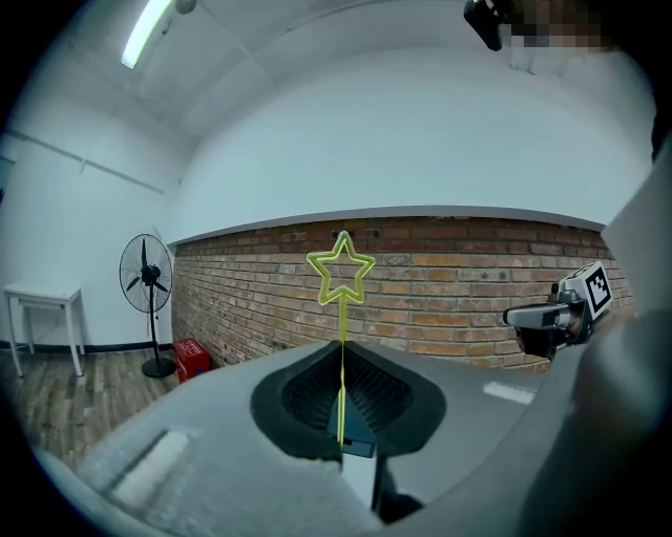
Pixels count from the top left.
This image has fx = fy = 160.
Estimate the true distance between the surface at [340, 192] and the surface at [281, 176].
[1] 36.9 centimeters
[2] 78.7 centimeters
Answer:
[1] 36.9 centimeters
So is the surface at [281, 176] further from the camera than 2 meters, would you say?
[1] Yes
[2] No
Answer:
[2] No
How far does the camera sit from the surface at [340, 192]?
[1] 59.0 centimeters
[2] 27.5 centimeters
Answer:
[1] 59.0 centimeters
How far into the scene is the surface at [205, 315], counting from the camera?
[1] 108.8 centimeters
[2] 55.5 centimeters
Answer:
[1] 108.8 centimeters
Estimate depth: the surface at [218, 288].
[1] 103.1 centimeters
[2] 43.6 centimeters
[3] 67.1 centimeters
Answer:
[1] 103.1 centimeters
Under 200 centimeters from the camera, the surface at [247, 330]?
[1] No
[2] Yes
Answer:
[2] Yes
